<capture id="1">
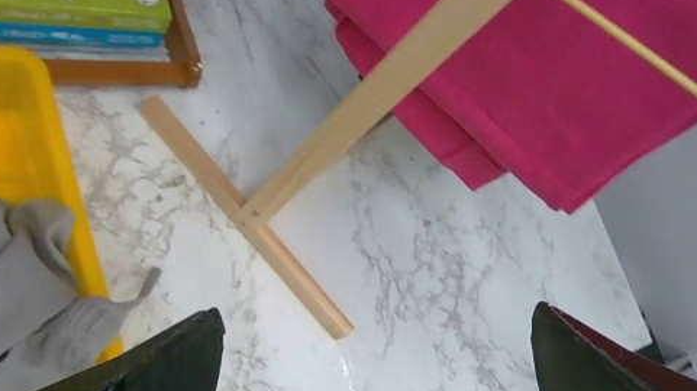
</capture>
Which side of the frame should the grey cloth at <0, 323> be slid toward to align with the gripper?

right

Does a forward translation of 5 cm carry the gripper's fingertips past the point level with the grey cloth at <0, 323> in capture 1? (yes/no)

no

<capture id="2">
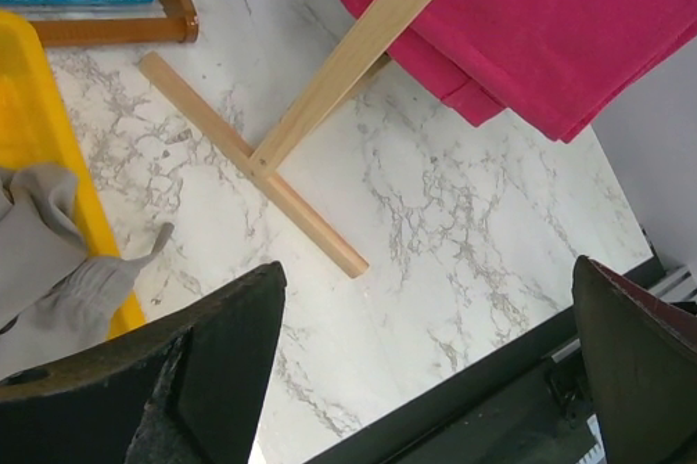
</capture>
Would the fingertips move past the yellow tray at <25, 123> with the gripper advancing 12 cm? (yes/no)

no

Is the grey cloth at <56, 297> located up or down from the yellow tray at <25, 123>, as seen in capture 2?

down

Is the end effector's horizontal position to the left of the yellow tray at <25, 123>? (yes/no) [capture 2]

no

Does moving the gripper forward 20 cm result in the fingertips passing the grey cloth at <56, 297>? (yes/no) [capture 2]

yes

